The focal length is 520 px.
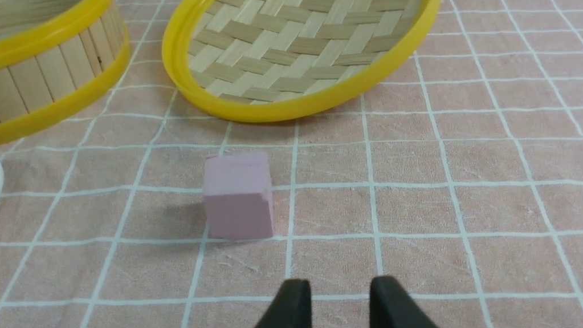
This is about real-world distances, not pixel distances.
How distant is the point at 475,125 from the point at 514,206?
8.0cm

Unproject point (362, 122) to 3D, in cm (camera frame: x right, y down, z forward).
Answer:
(5.0, -2.9, 36.6)

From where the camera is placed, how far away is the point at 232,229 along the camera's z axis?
285mm

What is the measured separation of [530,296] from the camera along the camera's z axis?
0.25 meters

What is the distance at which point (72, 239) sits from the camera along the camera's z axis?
0.30m

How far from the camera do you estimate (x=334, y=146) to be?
347 mm

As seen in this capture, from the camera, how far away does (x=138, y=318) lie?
257mm

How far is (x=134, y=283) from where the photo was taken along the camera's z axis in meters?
0.27

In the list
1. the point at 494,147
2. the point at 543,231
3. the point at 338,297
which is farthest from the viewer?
the point at 494,147

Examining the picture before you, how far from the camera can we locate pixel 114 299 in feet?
0.87

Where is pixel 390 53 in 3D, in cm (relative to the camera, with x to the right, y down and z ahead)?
(6.5, -7.3, 34.1)

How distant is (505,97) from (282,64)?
0.17 meters

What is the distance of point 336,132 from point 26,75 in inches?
8.43

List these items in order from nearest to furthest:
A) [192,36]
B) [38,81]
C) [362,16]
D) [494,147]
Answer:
[494,147], [38,81], [362,16], [192,36]

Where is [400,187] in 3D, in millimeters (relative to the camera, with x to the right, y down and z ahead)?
(67, 14, 313)

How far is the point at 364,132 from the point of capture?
0.36m

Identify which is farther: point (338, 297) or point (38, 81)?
point (38, 81)

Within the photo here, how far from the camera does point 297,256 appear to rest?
0.913ft

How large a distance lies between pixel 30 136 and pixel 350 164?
229 millimetres

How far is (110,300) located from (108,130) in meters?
0.15

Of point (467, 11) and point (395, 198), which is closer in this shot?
point (395, 198)

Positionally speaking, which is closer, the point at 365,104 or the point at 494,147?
the point at 494,147

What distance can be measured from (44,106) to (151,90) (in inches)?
3.00
